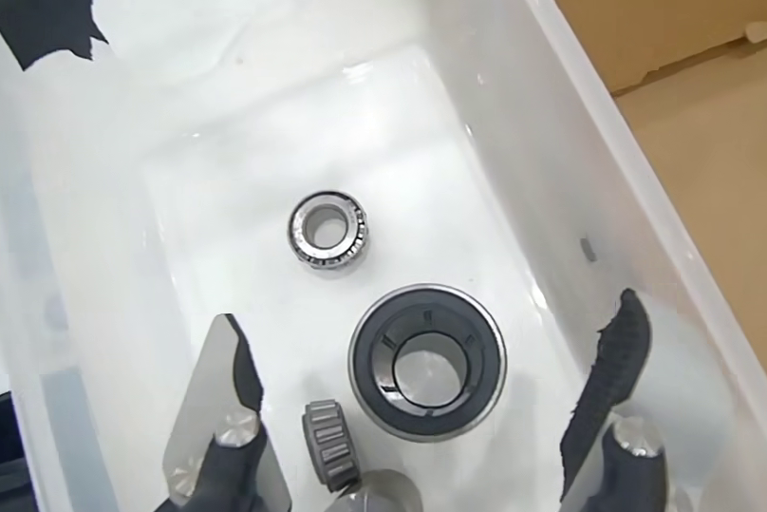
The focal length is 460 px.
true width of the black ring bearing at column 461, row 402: 5.1 centimeters.
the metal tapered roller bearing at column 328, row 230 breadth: 3.7 centimeters.
